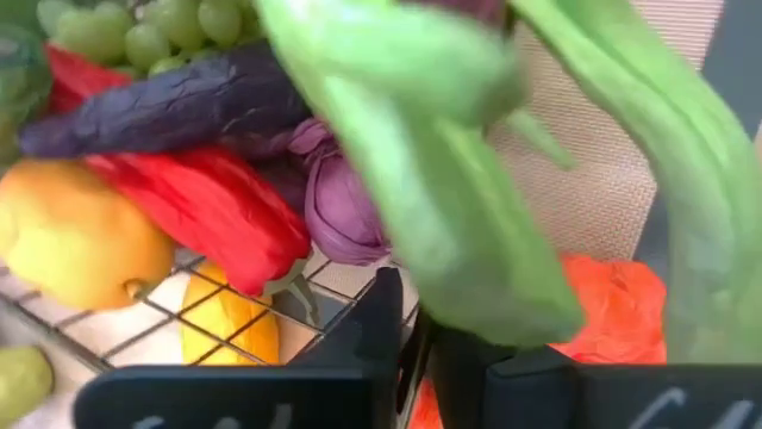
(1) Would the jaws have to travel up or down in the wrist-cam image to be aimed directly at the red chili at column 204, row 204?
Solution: up
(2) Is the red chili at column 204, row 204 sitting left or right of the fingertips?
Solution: left
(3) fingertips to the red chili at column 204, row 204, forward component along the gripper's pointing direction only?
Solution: 2.6 cm
